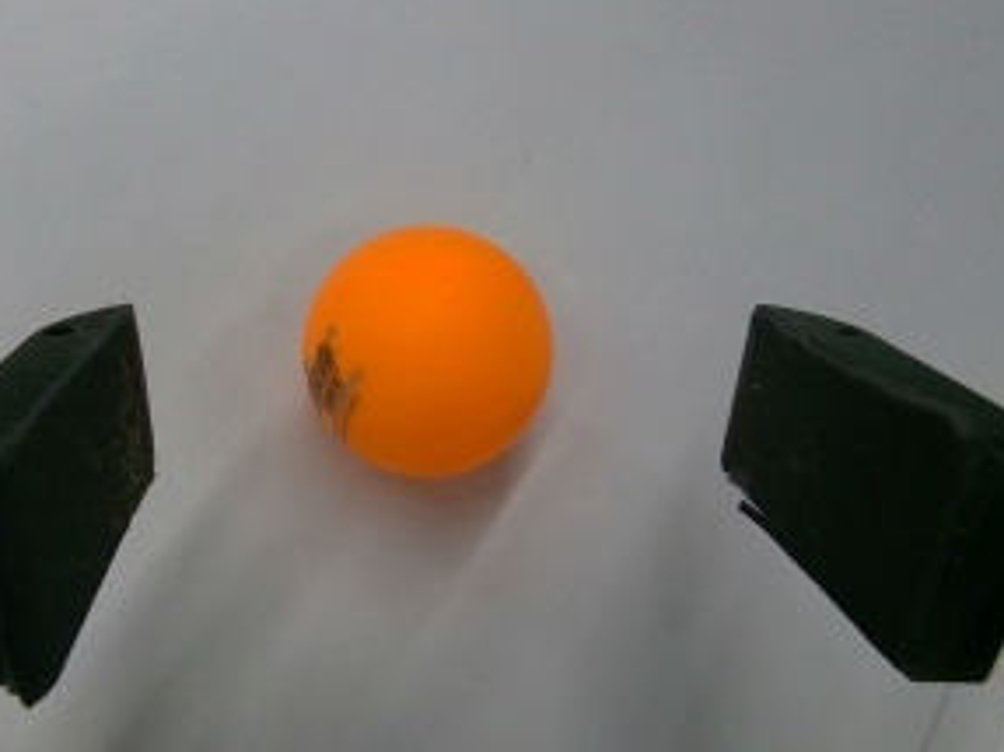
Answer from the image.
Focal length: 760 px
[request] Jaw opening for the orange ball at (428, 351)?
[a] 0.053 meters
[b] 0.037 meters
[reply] [b] 0.037 meters
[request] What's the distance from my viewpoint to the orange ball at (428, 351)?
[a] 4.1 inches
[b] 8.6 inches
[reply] [a] 4.1 inches
